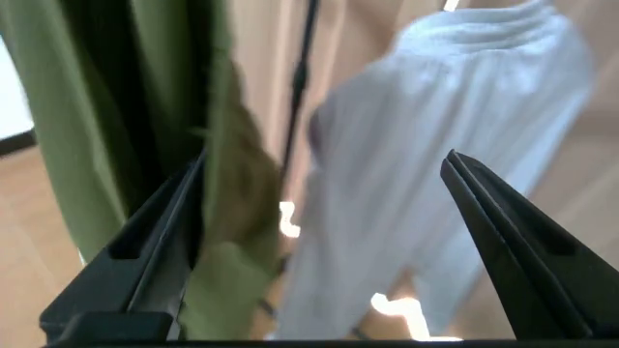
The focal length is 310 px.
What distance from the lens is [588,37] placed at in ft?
1.445

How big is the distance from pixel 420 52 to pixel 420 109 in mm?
62

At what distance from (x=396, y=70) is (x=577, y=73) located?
304 mm

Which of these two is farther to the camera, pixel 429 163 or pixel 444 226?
pixel 444 226

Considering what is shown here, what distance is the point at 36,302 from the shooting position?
99.9cm

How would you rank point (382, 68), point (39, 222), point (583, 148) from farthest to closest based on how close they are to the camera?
point (39, 222), point (583, 148), point (382, 68)

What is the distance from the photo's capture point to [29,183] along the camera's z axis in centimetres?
129.0

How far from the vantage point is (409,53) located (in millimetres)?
330

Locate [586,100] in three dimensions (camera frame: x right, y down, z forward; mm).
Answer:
(427, -110, 482)

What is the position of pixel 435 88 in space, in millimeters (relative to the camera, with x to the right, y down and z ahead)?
(137, -90, 340)

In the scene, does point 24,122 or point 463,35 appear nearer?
point 463,35

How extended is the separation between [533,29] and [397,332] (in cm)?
100.5

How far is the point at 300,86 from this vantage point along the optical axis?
2.032 ft

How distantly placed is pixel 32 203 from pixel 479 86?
157.0 cm

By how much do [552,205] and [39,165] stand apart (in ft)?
5.934

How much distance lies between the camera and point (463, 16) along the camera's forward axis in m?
0.321

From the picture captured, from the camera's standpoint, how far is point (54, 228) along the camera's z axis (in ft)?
3.857

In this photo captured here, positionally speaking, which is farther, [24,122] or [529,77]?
[24,122]

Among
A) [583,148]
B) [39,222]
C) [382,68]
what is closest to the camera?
[382,68]

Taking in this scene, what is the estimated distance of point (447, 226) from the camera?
60.5 centimetres

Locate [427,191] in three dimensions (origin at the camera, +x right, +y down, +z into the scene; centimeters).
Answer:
(18.5, 3.1, 48.8)

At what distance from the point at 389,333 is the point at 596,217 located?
2.349 feet

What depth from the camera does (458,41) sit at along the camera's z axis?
0.331 meters
